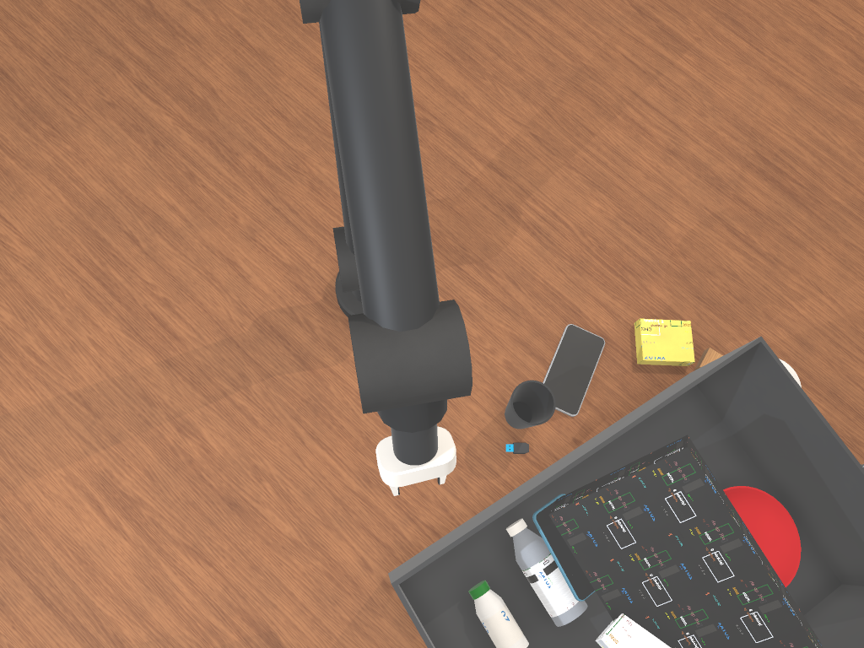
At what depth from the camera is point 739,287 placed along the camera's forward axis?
3.885 ft

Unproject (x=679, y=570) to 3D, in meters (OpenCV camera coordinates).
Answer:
(0.311, 0.310, 0.829)

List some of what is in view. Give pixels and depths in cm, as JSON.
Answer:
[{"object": "cup", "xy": [530, 405], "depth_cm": 107.6}]

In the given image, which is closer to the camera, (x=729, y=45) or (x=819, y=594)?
(x=819, y=594)

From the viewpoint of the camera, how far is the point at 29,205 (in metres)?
1.12

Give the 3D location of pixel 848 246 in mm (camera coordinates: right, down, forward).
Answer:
(774, -144, 1227)

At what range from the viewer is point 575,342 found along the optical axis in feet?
3.67

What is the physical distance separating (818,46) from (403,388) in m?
1.29

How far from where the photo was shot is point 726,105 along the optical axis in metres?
1.30

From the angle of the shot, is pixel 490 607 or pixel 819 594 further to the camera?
pixel 819 594

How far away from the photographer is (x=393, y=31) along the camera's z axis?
56.4cm

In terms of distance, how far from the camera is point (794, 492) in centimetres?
102.6

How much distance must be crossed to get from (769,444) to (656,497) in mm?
308

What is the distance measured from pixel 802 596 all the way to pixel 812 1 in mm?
1196

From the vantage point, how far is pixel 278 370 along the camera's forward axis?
3.518 feet

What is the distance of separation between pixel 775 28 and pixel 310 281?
1.10m

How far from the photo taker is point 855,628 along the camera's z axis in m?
0.90

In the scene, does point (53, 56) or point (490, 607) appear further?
point (53, 56)
